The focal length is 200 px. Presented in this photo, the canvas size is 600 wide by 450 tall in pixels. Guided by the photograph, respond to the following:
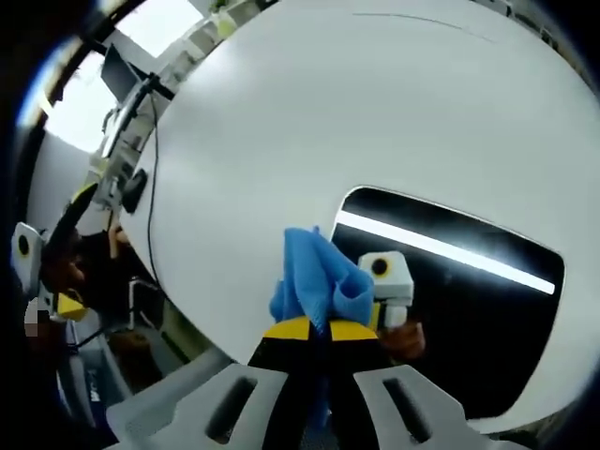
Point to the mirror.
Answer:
(469, 309)

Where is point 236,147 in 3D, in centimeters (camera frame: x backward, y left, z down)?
(-19.8, 8.2, -9.2)

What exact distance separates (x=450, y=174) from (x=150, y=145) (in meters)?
0.571

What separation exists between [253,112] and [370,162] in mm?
158

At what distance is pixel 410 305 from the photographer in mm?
109

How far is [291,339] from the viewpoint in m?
0.078

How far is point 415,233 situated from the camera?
0.120m

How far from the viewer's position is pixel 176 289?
19.7 centimetres

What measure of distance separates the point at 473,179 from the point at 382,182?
0.079 m

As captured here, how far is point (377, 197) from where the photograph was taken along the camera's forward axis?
13.4 cm

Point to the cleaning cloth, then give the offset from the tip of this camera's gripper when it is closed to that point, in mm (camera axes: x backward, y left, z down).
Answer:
(319, 286), offset (18, 6, -23)

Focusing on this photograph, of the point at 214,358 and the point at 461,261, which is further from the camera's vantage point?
the point at 214,358

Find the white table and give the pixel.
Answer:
(309, 122)

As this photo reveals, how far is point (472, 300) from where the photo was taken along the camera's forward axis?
3.76 inches

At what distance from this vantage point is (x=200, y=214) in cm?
19.8

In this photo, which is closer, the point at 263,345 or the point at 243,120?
the point at 263,345

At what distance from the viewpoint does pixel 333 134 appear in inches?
6.27

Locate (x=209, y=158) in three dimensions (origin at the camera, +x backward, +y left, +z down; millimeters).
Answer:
(-213, 125, -88)

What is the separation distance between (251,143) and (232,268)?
0.129 meters
